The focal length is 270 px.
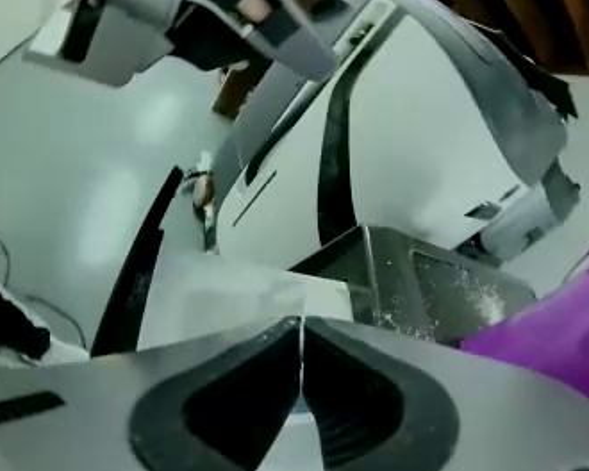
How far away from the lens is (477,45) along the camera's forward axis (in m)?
0.297

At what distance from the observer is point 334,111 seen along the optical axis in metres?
0.470

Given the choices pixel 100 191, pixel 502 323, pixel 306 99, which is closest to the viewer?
pixel 502 323

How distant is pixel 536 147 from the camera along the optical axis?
13.50 inches

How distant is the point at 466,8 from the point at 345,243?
1.598 meters

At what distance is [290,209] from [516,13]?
1.436 metres

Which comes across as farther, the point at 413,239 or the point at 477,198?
the point at 477,198

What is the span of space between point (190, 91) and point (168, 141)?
491 mm

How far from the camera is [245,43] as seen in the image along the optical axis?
0.470 feet

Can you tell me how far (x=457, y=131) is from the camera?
0.333 metres

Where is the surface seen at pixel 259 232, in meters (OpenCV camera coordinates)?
(-0.086, -0.006, 0.668)

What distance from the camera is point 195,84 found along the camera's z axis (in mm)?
1554

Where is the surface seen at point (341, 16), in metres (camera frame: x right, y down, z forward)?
(0.098, -0.458, 0.450)

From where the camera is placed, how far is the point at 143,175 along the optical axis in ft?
3.663

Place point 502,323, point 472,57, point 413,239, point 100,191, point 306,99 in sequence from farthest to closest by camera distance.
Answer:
point 100,191, point 306,99, point 472,57, point 413,239, point 502,323

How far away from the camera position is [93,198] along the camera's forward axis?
0.958 metres

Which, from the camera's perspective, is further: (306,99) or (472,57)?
(306,99)

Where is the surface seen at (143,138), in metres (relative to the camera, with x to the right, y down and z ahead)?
(-0.758, -0.460, 1.189)

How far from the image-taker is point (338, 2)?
0.459 metres

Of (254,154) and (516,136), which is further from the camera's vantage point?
(254,154)

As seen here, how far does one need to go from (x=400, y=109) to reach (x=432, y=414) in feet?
1.398

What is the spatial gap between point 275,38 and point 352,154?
14.24 inches

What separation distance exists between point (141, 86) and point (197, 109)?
1.193ft
